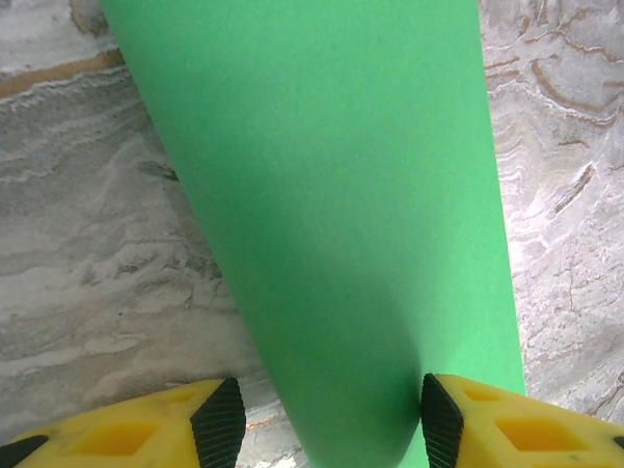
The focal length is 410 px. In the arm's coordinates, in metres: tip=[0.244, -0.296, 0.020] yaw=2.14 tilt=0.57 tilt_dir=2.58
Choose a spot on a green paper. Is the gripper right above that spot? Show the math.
Green paper: pixel (322, 118)
Where the gripper would land: (327, 396)
Error right in the image ≈ -0.002 m
Error up in the image ≈ 0.060 m
Image right, in the arm's axes = (cos(yaw), sin(yaw)) = (cos(2.14), sin(2.14)) = (-0.539, 0.842)
Image up, in the arm's axes = (-sin(yaw), cos(yaw)) = (-0.842, -0.539)
Move = error right × image right + error up × image up = -0.002 × (-0.539, 0.842) + 0.060 × (-0.842, -0.539) = (-0.049, -0.034) m
Goal = tip + move = (0.244, -0.296) + (-0.049, -0.034) = (0.195, -0.330) m
Length of the move = √((-0.049)² + (-0.034)²) = 0.060 m
Lined up (within 0.02 m)? 0.060 ≥ 0.02, so no
